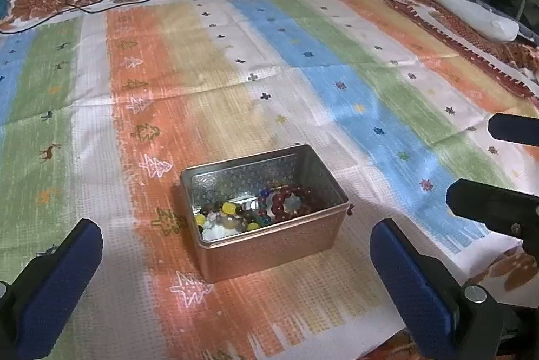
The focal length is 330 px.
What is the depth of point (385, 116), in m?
0.502
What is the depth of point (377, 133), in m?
0.465
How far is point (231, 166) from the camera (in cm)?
33.3
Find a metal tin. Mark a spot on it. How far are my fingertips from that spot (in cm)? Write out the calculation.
Where the fingertips would meet: at (234, 217), depth: about 13.1 cm
Metal tin: at (273, 251), depth: about 28.5 cm
Forward = object depth - fingertip depth = 28.5 - 13.1 = 15.4 cm
Right of the fingertips: about 3.5 cm
Down from the fingertips: about 7.3 cm
Straight-line distance = sqrt(forward^2 + right^2 + down^2) = sqrt(15.4^2 + 3.5^2 + 7.3^2) = 17.4 cm
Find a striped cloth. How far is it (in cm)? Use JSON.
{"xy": [40, 164], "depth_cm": 38.4}
